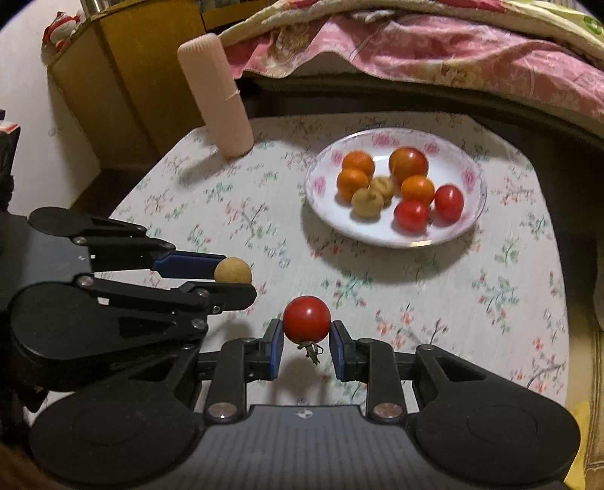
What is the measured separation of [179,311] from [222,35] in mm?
432

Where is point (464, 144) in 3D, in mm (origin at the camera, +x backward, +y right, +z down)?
(-299, 206, -151)

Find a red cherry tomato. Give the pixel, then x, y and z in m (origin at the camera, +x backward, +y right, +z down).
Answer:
(307, 319), at (-0.136, 0.001, 0.028)

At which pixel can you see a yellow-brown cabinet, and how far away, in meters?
[125, 87], 0.503 meters

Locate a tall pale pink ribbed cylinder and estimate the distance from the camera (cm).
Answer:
[217,94], 30.3 cm

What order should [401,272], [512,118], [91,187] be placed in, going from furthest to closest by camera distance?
[91,187], [512,118], [401,272]

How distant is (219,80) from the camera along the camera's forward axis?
0.289 meters

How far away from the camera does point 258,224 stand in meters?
0.296

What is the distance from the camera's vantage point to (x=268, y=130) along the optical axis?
41.1cm

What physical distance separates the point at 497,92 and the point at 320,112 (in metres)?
0.253

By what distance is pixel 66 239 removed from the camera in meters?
0.102

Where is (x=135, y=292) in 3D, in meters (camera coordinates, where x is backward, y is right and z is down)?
(-0.100, -0.069, 0.013)

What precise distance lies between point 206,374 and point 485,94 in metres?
0.408

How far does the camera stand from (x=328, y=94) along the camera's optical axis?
1.155ft

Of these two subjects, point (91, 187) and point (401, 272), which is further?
point (91, 187)

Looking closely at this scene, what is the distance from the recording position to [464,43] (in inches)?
8.80

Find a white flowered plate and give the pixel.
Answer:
(378, 236)

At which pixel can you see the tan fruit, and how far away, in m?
[232,270], 0.176 m

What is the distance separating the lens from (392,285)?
0.225 metres

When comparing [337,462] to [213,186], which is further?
[213,186]

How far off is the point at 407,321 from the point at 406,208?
0.097 metres

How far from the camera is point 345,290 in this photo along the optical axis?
0.232 meters
